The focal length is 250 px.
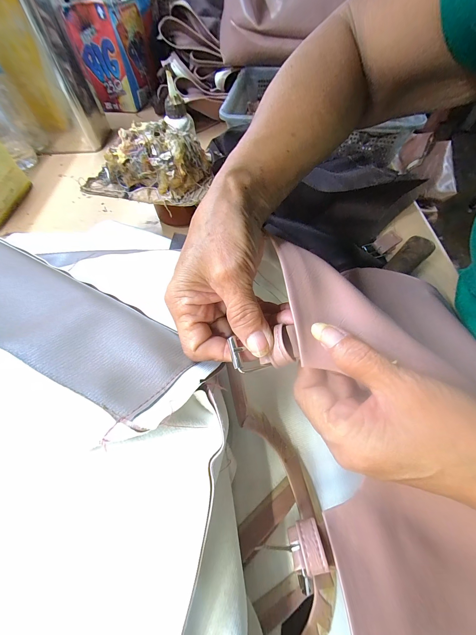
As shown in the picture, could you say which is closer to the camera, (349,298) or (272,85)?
(349,298)

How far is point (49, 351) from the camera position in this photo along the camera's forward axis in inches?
5.62

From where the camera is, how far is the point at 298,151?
17.7 centimetres

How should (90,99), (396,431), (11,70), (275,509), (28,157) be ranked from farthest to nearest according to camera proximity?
(90,99) → (28,157) → (11,70) → (275,509) → (396,431)

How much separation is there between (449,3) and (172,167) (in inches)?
9.84

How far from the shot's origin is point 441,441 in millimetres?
101

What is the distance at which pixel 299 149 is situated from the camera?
177 millimetres

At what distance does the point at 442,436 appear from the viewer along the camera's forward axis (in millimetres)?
102

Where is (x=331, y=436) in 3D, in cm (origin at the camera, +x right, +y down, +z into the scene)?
(4.5, 5.7, 12.0)

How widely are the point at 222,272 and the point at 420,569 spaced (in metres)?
0.203

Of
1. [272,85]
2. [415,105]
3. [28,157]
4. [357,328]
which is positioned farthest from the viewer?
[28,157]

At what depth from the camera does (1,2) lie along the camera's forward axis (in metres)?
0.356

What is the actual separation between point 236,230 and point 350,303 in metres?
0.082

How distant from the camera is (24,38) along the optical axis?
1.249 ft

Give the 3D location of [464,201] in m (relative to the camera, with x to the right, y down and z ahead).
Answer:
(1.311, -0.669, 1.437)

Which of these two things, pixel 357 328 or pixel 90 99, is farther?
pixel 90 99

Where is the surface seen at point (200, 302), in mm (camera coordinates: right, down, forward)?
(-22, -9, 146)

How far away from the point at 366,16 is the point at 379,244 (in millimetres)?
221

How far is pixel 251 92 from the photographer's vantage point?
504 millimetres

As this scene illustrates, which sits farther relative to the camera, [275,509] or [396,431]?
[275,509]

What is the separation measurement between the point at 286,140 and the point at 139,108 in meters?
0.663

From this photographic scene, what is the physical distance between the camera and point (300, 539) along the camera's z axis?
14.3 centimetres

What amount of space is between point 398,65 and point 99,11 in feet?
2.089
